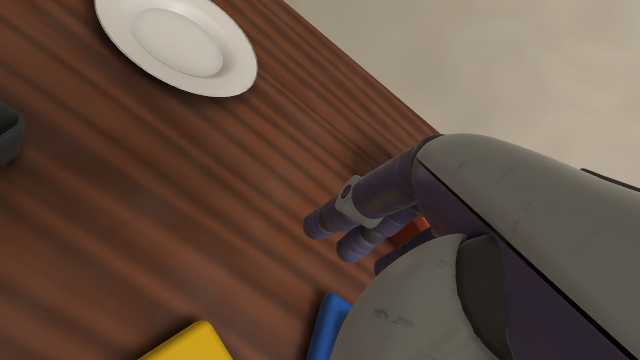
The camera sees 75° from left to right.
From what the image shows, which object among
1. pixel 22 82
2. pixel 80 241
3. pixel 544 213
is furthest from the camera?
pixel 22 82

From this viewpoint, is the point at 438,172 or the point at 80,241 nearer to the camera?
the point at 438,172

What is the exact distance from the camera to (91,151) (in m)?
0.26

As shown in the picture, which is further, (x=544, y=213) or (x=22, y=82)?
(x=22, y=82)

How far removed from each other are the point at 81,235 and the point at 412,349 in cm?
21.2

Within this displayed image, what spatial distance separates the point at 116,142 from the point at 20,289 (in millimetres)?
109

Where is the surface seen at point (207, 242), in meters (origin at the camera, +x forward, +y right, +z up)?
(0.276, -0.074, -0.041)

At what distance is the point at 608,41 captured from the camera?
1.79 metres

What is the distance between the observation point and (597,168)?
2157 millimetres

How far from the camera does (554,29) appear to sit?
5.921ft

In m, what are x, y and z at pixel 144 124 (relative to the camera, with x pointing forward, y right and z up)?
(0.298, -0.125, 0.039)

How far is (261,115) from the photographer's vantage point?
0.38 m

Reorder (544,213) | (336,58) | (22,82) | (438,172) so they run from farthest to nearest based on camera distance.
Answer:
(336,58), (22,82), (438,172), (544,213)

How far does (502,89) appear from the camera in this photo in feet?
6.62

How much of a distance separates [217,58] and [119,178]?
165mm

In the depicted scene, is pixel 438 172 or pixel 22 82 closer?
pixel 438 172

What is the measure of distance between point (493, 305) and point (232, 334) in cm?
20.8

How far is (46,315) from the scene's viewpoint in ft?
0.66

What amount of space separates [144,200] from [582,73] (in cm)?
213.3

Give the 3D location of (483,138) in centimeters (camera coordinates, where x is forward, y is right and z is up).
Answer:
(11.3, 4.4, 1.1)

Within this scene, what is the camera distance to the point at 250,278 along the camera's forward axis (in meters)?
0.28

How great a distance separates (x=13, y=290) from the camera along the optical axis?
198mm

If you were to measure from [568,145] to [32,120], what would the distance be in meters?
2.35
